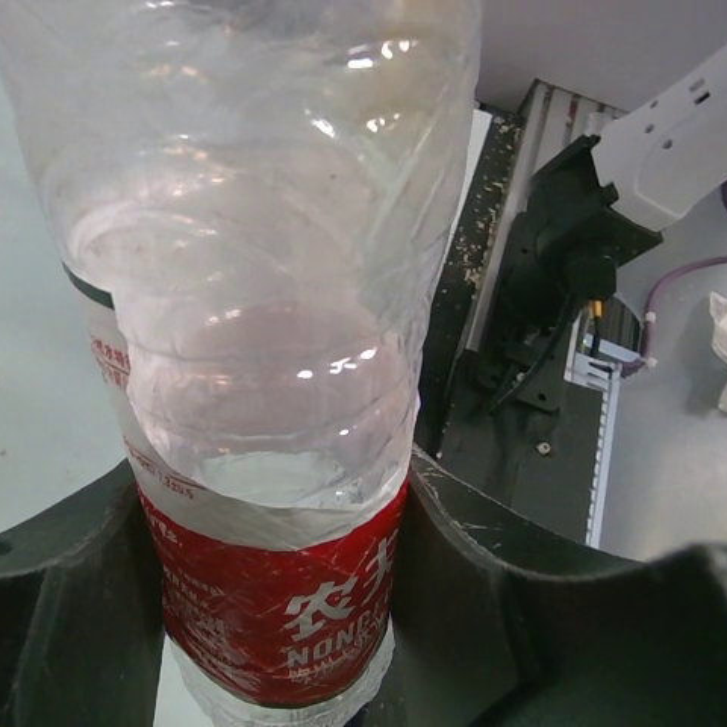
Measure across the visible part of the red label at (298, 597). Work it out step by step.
True size ~ 4.2 cm
Opposite edges: (164, 603), (388, 594)
Size in the image = sqrt((388 - 164)**2 + (603 - 594)**2) = 224 px
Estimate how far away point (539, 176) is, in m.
0.421
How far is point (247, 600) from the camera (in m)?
0.094
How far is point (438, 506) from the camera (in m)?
0.094
